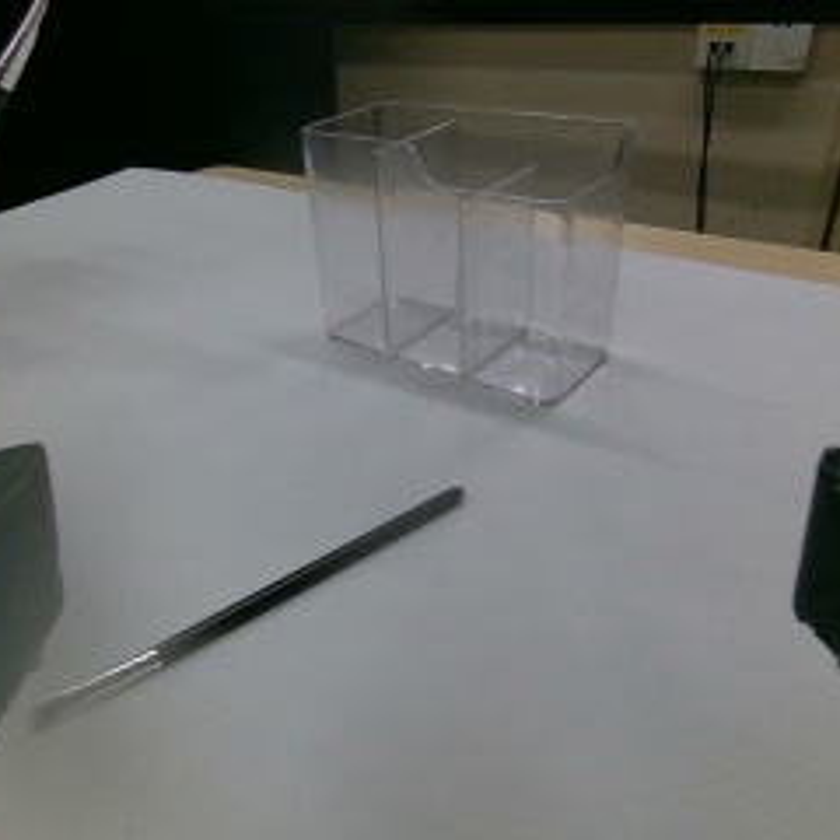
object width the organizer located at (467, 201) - 13.3 centimetres.
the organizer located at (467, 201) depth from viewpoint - 28.6 centimetres.
